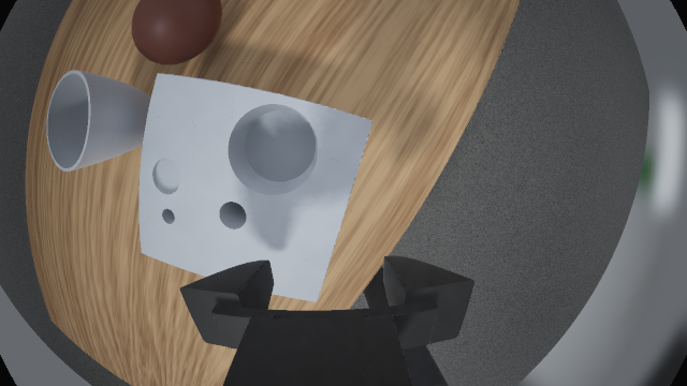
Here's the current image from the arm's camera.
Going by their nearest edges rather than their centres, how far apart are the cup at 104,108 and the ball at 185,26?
2.4 cm
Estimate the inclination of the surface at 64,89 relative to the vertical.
1 degree
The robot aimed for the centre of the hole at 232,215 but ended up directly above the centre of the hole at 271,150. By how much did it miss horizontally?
4.9 cm
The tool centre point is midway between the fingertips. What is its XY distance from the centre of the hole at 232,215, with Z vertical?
6.4 cm
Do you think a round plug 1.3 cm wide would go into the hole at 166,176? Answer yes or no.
yes
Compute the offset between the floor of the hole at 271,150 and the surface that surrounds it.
4.0 cm
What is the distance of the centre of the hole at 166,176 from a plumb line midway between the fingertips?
11.8 cm
